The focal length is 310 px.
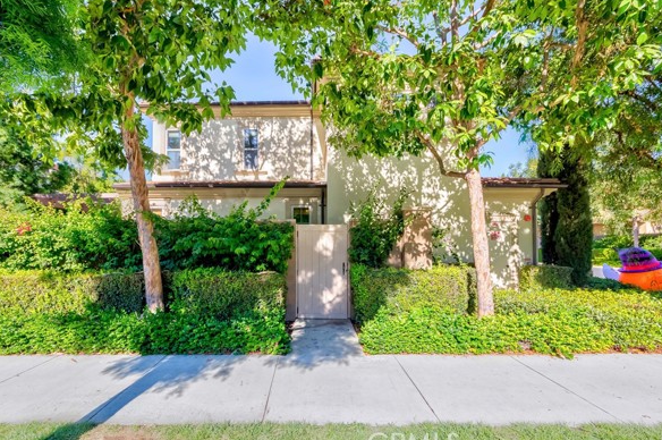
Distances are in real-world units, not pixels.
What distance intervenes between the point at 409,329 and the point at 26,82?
5.28 meters

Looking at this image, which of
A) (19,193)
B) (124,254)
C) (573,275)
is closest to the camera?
(124,254)

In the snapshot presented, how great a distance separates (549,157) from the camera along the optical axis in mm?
10707

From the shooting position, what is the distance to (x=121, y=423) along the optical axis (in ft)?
10.4

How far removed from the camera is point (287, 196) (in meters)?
9.93

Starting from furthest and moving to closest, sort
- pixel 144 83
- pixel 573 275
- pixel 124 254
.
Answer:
pixel 573 275
pixel 124 254
pixel 144 83

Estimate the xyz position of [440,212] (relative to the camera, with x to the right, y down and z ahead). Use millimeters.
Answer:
(2924, -202, 8491)

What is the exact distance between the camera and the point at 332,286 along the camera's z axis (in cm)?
718

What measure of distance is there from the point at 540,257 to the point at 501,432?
11.9m

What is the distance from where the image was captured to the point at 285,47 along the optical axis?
16.3 ft

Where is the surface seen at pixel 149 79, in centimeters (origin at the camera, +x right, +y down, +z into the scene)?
(-217, -167, 367)

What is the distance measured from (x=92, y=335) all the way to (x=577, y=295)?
30.0ft

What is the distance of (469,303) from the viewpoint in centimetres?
689

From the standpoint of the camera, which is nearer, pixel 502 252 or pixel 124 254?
pixel 124 254

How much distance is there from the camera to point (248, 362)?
469 cm

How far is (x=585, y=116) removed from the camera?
4315 mm

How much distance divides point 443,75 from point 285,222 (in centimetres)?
394

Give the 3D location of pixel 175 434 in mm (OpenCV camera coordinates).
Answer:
(-1495, 2054, 2978)

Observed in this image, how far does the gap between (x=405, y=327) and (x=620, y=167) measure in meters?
8.50

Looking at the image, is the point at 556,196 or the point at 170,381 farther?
the point at 556,196

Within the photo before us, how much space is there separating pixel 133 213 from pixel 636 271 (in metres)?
14.6

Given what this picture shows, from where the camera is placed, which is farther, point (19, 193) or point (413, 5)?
point (19, 193)

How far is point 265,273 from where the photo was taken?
18.4 feet
